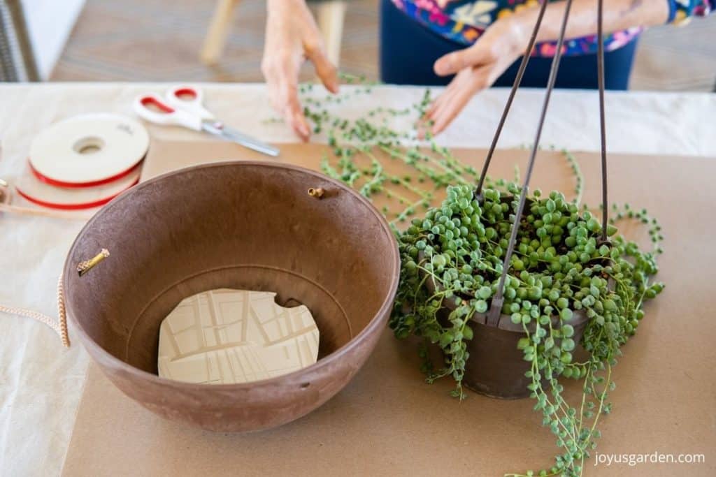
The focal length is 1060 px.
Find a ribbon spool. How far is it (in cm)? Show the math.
Pixel: (73, 194)
Edges: (21, 195), (138, 181)
Apparent size = sqrt((138 - 21)^2 + (195 - 181)^2) = 118 px
Physical size: about 12.9 cm
Distance from the camera = focal length * physical size / apparent size = 1060 * 12.9 / 118 = 115.9 cm
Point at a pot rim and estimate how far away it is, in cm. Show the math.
Pixel: (237, 386)
Edges: (68, 306), (397, 272)
Apparent size = sqrt((397 - 68)^2 + (306 - 272)^2) = 331 px
Physical size: about 27.4 cm
Distance from the camera = focal length * physical size / apparent size = 1060 * 27.4 / 331 = 87.7 cm
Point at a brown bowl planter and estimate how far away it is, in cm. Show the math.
Pixel: (238, 256)
Edges: (66, 299), (398, 265)
Apparent size = sqrt((398 - 66)^2 + (299 - 265)^2) = 334 px
Physical size: about 32.3 cm
Distance from the camera = focal length * physical size / apparent size = 1060 * 32.3 / 334 = 102.5 cm
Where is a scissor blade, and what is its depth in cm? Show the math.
Pixel: (241, 140)
Edges: (204, 124), (277, 153)
Apparent size = sqrt((277 - 204)^2 + (153 - 124)^2) = 79 px
Physical size: about 9.2 cm
Distance from the camera = focal length * physical size / apparent size = 1060 * 9.2 / 79 = 123.4 cm
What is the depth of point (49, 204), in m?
1.15
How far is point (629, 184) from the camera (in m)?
1.21
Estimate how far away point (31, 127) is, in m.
1.25
